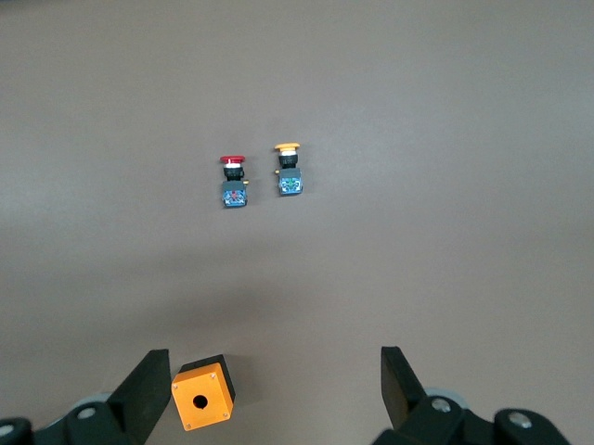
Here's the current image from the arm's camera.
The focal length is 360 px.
- Would the orange box at (x=202, y=392) make it through a 5.5 centimetres-wide passage?
- nope
